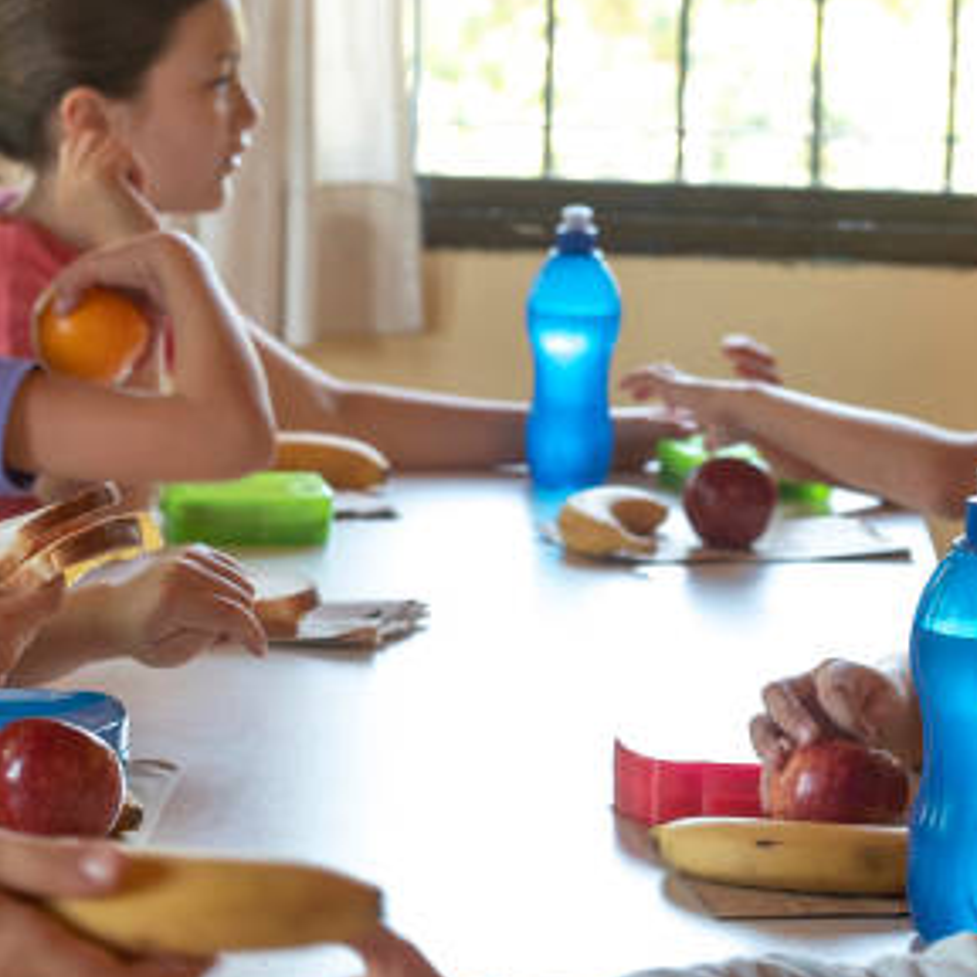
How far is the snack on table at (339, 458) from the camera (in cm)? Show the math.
Opposite edges: (275, 450), (390, 473)
Actual size ~ 13.1 cm
Size in the image = sqrt((390 - 275)**2 + (473 - 450)**2) = 117 px
Focal length ~ 2660 px
Depth = focal length * actual size / size in the image = 2660 * 13.1 / 117 = 297.8 cm
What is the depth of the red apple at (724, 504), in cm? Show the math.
Opposite edges: (730, 454), (730, 552)
Actual size ~ 9.3 cm
Size in the image = 552 - 454 = 98 px
Depth = focal length * actual size / size in the image = 2660 * 9.3 / 98 = 252.4 cm
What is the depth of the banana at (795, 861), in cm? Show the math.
Opposite edges: (655, 850), (907, 863)
Actual size ~ 13.3 cm
Size in the image = sqrt((907 - 655)**2 + (863 - 850)**2) = 252 px
Depth = focal length * actual size / size in the image = 2660 * 13.3 / 252 = 140.4 cm
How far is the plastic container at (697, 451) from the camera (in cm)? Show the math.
Opposite edges: (654, 459), (828, 486)
Actual size ~ 19.8 cm
Size in the image = sqrt((828 - 654)**2 + (486 - 459)**2) = 176 px
Depth = focal length * actual size / size in the image = 2660 * 19.8 / 176 = 299.2 cm
